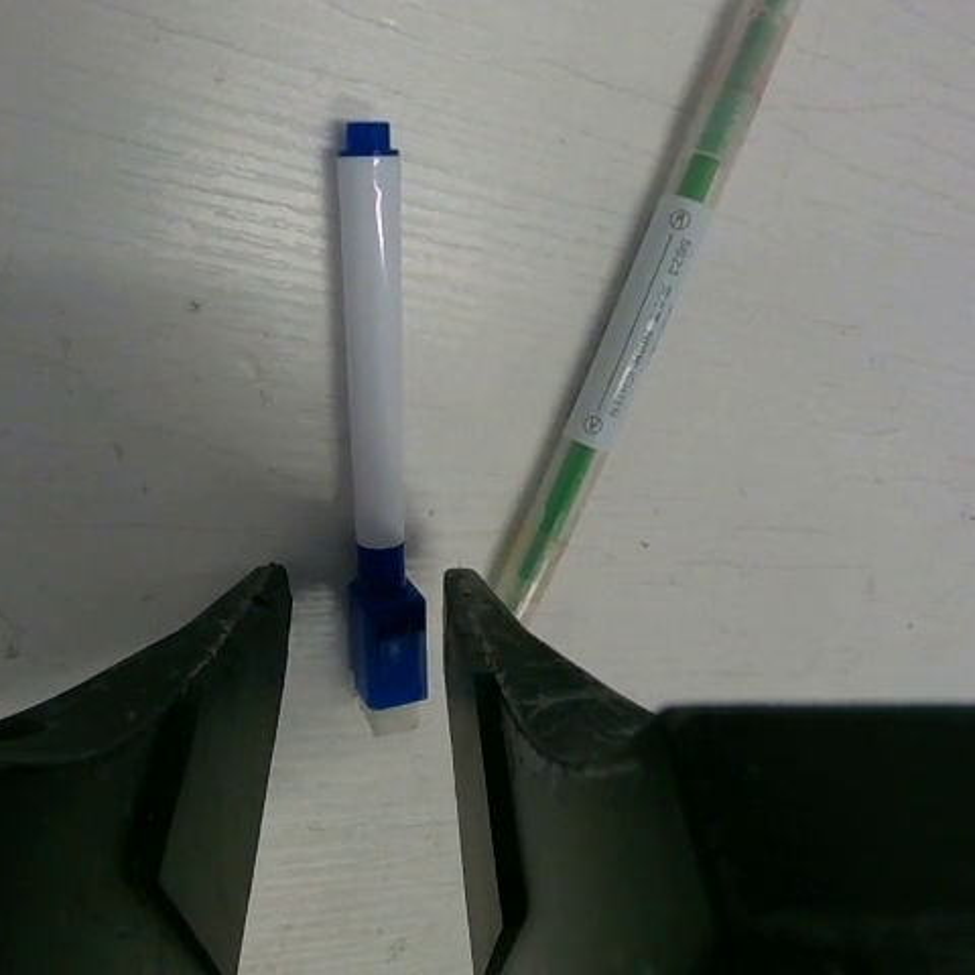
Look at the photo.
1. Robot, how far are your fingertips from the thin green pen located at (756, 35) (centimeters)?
12.3
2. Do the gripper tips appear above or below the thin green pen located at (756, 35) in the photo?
below
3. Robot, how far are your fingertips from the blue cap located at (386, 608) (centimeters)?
0.7
